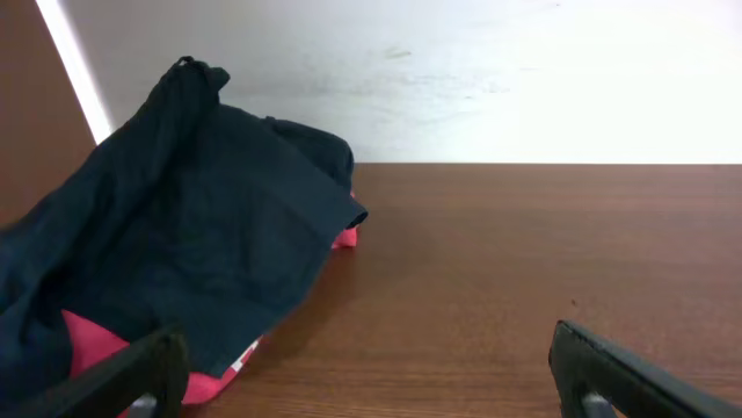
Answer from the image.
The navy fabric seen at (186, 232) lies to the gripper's left.
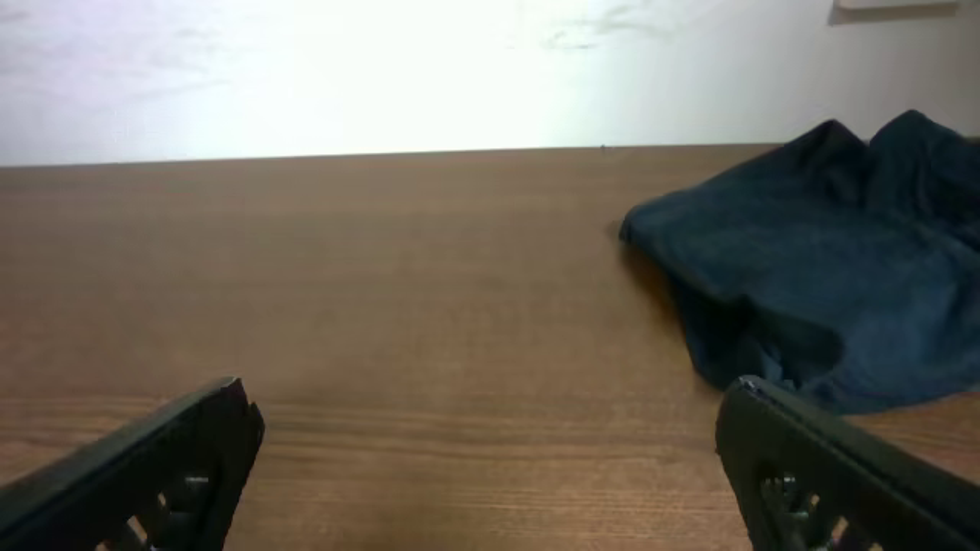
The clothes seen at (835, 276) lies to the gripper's right.
